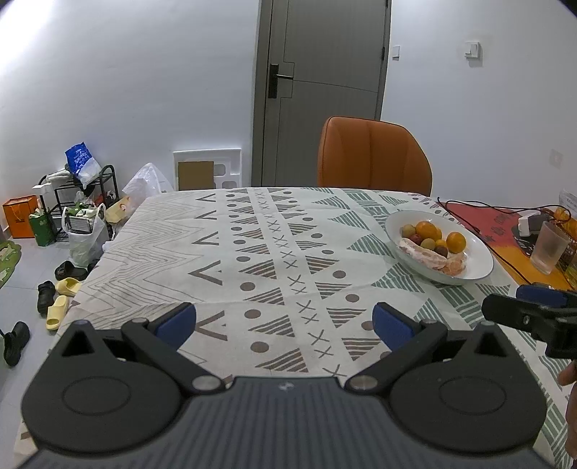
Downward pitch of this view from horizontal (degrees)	31 degrees
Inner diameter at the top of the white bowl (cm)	19 centimeters
